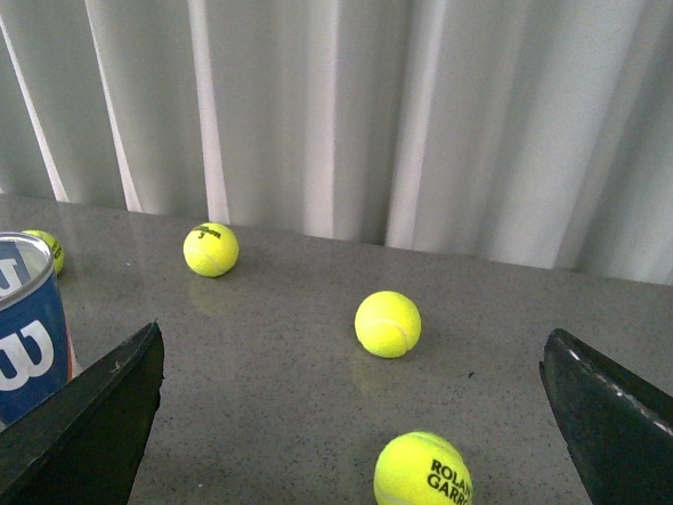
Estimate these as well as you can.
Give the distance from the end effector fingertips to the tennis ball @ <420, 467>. The tennis ball @ <420, 467> is 247mm away.
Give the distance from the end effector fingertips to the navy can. The navy can is 210mm away.
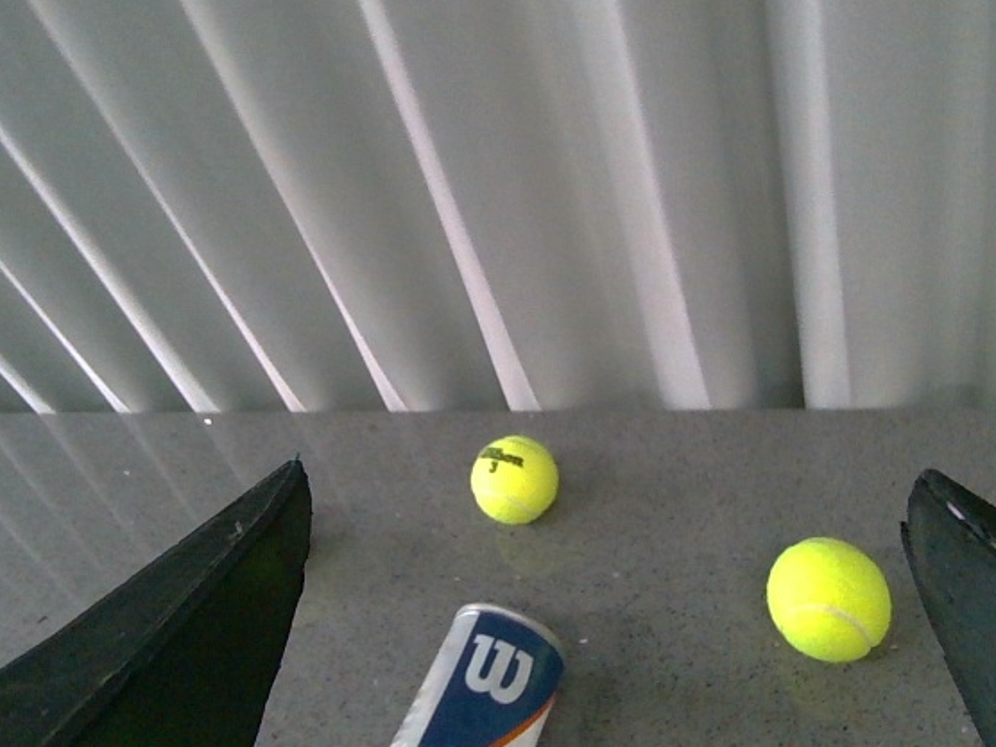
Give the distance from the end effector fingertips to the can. The can is 338mm away.
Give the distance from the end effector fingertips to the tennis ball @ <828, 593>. The tennis ball @ <828, 593> is 348mm away.
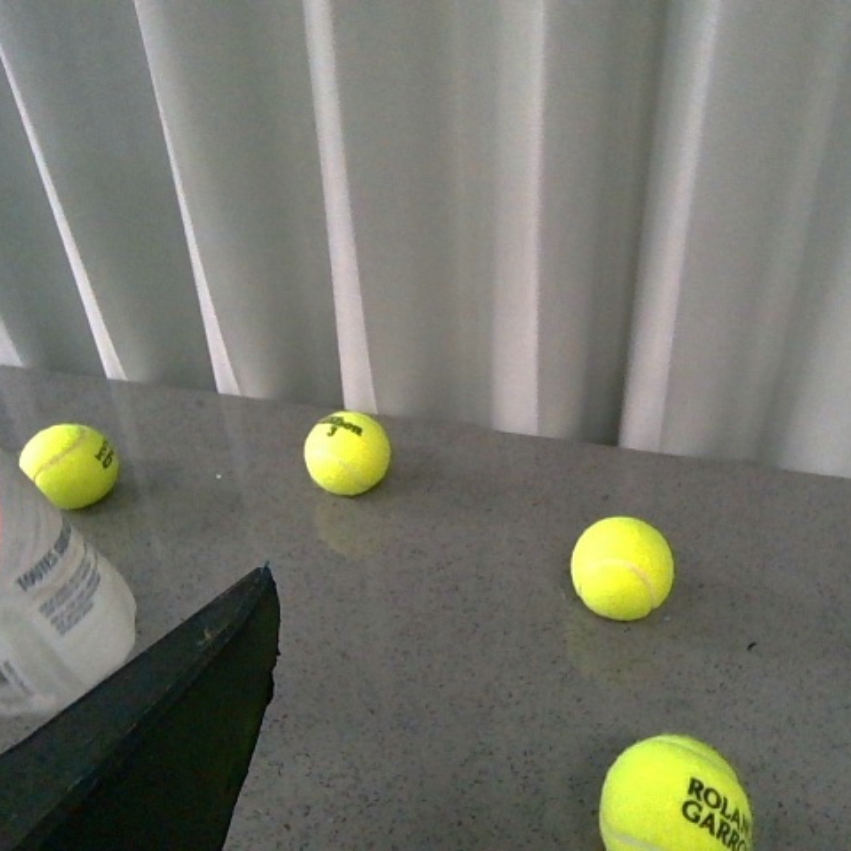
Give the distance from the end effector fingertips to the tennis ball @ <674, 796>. The tennis ball @ <674, 796> is 246mm away.
